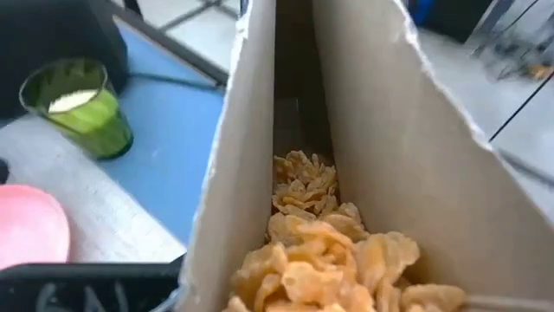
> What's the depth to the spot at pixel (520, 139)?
about 1.53 m
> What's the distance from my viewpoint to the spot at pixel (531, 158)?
about 1.46 m
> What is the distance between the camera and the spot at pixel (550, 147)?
about 1.50 m
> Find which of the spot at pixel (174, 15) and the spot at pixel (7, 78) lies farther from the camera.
the spot at pixel (174, 15)
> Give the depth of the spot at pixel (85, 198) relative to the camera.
about 0.36 m
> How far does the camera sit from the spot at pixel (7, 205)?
about 0.34 m
